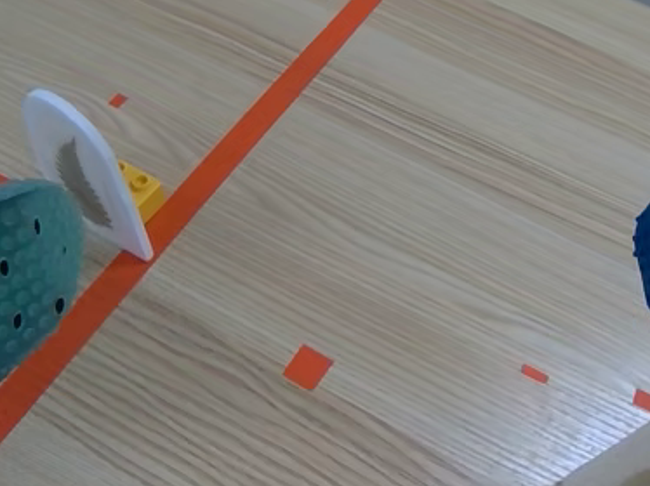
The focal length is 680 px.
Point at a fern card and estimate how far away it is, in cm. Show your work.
Position in the image: (79, 165)
Endpoints: (22, 101), (147, 234)
Span in pixels = √((147 - 22)² + (234 - 101)²) = 183 px
True span ≈ 8.9 cm
Depth = focal length · true span / span in pixels = 680 · 8.9 / 183 = 33.1 cm
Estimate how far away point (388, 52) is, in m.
0.487
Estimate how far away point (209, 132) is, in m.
0.429
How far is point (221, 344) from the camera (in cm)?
35.5
